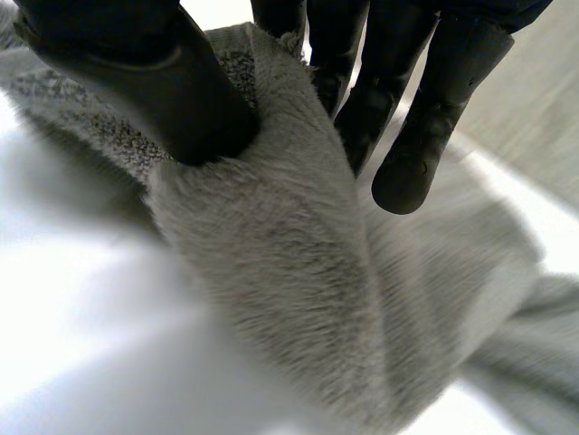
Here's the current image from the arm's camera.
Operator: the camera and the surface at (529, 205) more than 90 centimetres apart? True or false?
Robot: false
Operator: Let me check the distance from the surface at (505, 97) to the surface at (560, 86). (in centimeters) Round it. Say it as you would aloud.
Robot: eight centimetres
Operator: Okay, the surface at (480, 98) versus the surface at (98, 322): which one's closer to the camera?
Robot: the surface at (98, 322)
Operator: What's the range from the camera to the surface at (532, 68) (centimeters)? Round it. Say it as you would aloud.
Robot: fifty-nine centimetres
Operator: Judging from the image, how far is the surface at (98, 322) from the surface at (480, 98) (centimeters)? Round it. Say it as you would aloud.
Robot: seventy centimetres
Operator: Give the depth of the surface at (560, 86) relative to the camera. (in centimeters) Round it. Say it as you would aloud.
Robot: fifty-seven centimetres
